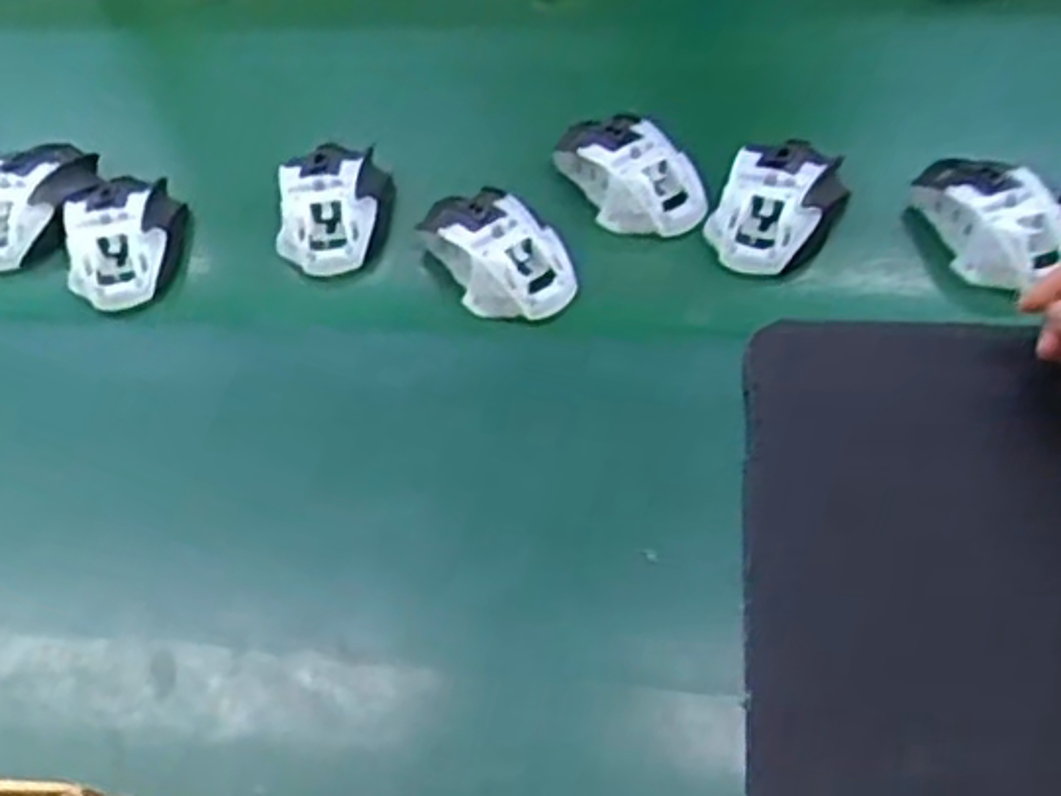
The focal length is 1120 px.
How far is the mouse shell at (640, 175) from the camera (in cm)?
70.2
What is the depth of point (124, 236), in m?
0.684
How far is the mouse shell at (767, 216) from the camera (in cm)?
67.8
